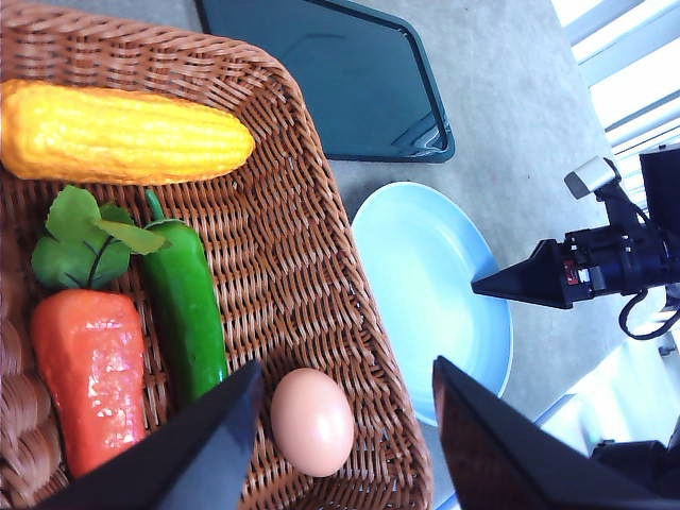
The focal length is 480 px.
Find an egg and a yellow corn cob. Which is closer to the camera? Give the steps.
Egg: pixel (312, 420), depth ≈ 25.7 cm
Yellow corn cob: pixel (65, 133), depth ≈ 20.9 cm
Compare the depths: 20.9 < 25.7
Answer: yellow corn cob
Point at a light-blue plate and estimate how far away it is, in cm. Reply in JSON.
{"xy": [423, 252], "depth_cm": 44.4}
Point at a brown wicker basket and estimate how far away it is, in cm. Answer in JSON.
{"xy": [270, 220], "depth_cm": 31.0}
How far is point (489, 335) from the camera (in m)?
0.460
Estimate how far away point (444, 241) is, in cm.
47.2
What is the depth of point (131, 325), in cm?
21.3
